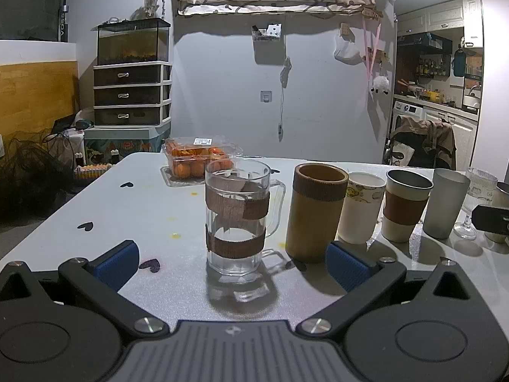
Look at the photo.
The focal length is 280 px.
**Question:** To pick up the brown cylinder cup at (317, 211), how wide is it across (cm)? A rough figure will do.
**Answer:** That'd be about 7 centimetres.

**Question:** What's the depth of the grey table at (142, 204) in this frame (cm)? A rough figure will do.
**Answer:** That's 52 centimetres.

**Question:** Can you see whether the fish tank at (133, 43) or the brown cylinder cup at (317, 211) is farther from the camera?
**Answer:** My answer is the fish tank.

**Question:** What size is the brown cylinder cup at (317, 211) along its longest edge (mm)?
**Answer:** I'd put the brown cylinder cup at (317, 211) at 140 millimetres.

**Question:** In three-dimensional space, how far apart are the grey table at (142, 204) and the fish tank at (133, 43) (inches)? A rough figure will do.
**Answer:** Around 36 inches, point to point.

